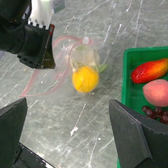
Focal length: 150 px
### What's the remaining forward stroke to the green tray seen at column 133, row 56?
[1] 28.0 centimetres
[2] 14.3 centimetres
1

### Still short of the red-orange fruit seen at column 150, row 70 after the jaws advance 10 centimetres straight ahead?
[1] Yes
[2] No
1

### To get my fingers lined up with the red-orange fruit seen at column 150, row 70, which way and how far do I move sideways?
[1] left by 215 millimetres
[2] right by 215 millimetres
2

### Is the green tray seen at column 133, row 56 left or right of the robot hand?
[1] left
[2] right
2

